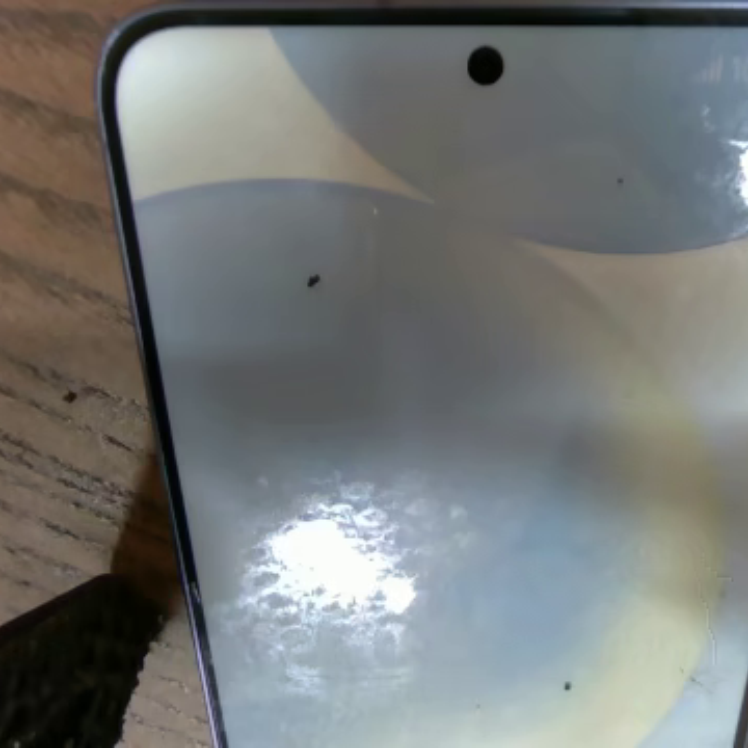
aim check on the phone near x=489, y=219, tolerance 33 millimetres No
